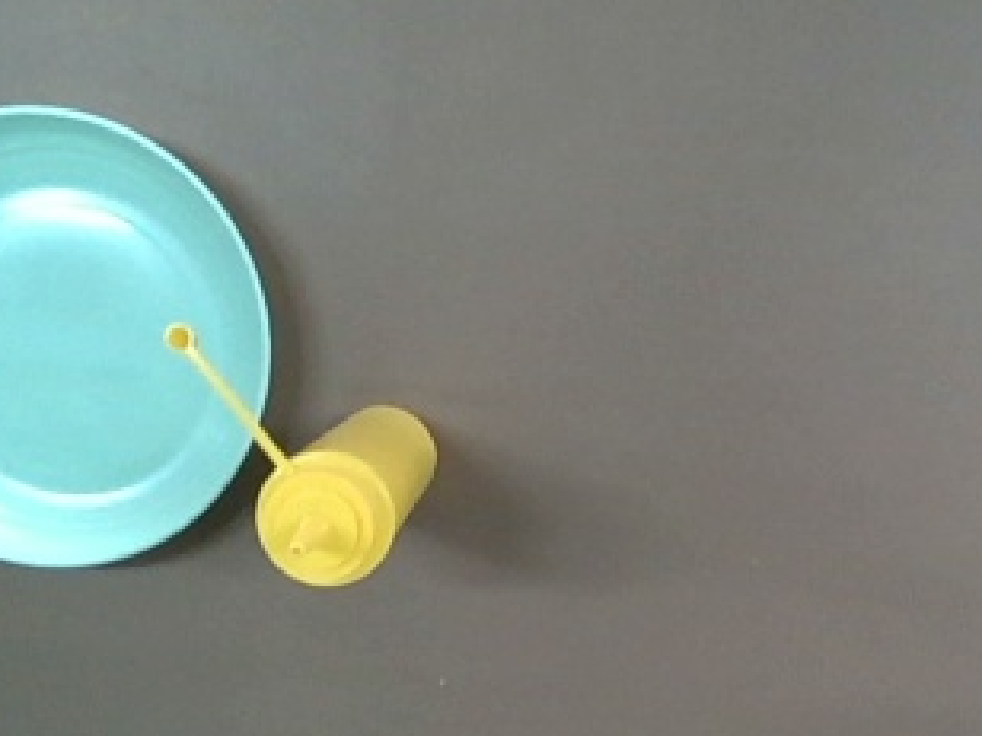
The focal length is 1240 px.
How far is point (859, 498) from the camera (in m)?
0.56
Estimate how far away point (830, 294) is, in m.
0.55
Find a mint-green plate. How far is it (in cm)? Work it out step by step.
Position in the image: (14, 262)
Edges: (43, 109), (43, 565)
Apparent span = 565 - 109 = 456 px
Real span ≈ 19.8 cm
Depth = focal length * real span / apparent span = 1240 * 19.8 / 456 = 53.8 cm
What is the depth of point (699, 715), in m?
0.58
